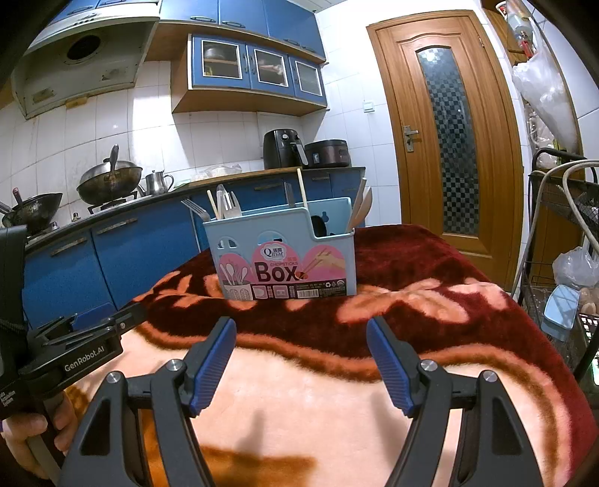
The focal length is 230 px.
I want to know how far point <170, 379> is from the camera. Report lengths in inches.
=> It's roughly 2.5 inches from the lens.
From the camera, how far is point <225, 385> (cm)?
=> Close to 15.6 centimetres.
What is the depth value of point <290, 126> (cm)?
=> Roughly 163.3 centimetres from the viewpoint.
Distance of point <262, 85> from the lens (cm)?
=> Looks like 104.9 centimetres.
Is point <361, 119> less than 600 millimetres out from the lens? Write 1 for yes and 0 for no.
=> 0
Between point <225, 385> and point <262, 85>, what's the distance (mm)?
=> Straight line: 1441 millimetres.
